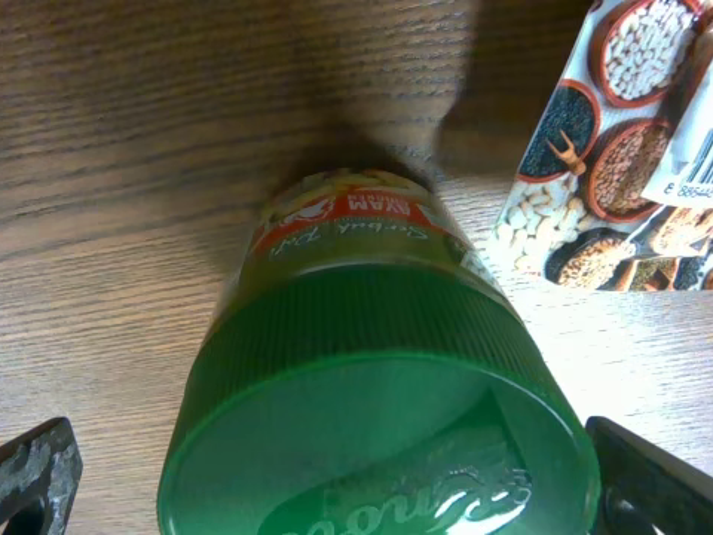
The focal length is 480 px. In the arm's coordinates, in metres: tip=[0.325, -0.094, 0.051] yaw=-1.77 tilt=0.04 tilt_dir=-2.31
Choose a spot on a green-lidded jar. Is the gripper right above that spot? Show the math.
Green-lidded jar: pixel (376, 421)
Going straight down, the gripper lands at: (325, 291)
Offset right in the picture ≈ 0.005 m
Offset up in the picture ≈ 0.026 m (as if seen from straight overhead; perspective puts the point's pixel below the landing spot)
Picture right, in the arm's axes = (cos(yaw), sin(yaw)) = (cos(-1.77), sin(-1.77)) = (-0.198, -0.980)
Picture up, in the arm's axes = (-sin(yaw), cos(yaw)) = (0.980, -0.198)
Move = offset right × picture right + offset up × picture up = 0.005 × (-0.198, -0.980) + 0.026 × (0.980, -0.198) = (0.024, -0.010) m
Target = tip + move = (0.325, -0.094) + (0.024, -0.010) = (0.349, -0.104) m
Length of the move = √(0.024² + (-0.010)²) = 0.026 m
Lined up (within 0.02 m)? 0.026 ≥ 0.02, so no
